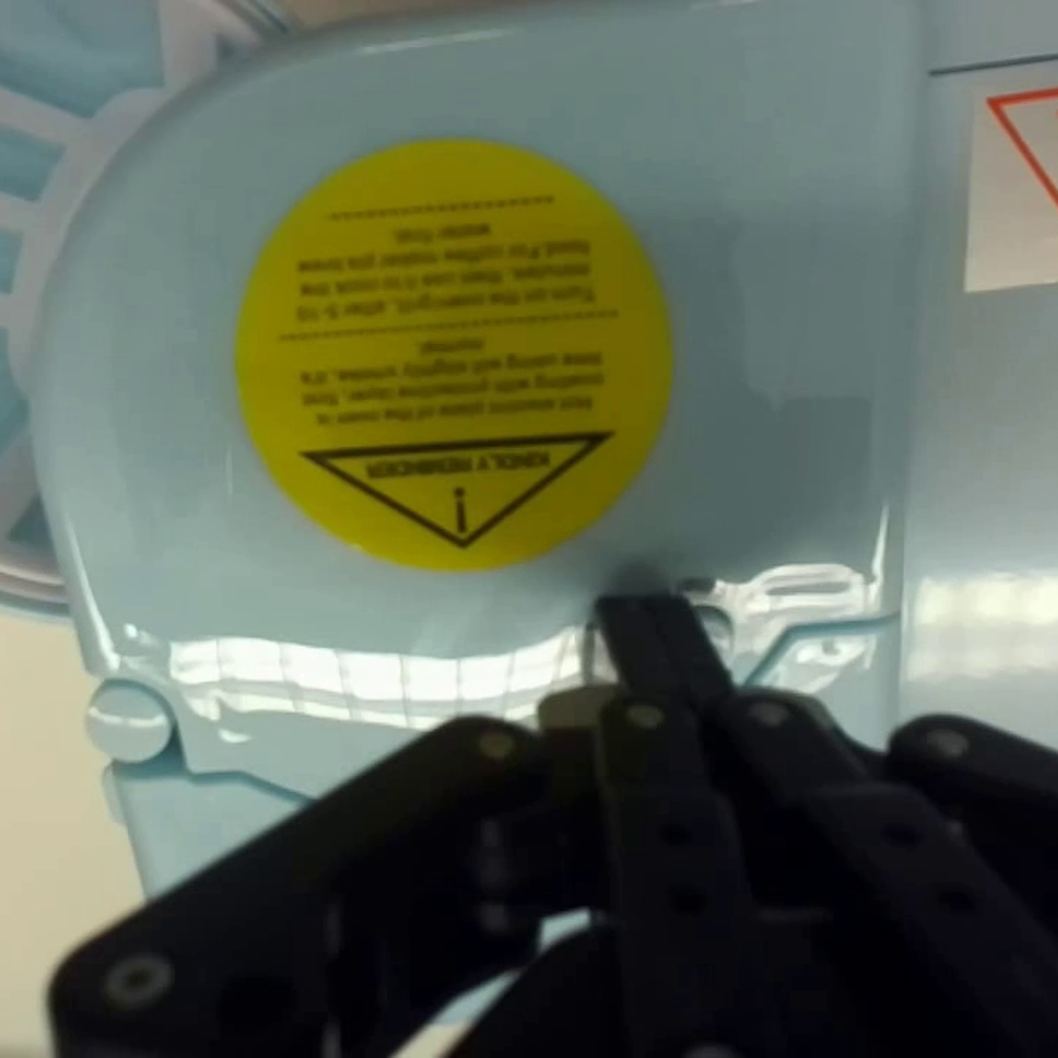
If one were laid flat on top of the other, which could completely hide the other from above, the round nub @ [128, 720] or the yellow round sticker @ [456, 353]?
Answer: The yellow round sticker
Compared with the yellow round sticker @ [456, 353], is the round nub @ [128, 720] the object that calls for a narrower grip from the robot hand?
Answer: Yes
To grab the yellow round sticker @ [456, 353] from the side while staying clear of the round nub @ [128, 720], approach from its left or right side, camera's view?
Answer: Right
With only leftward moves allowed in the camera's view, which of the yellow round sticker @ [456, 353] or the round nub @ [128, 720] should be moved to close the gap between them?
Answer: The yellow round sticker
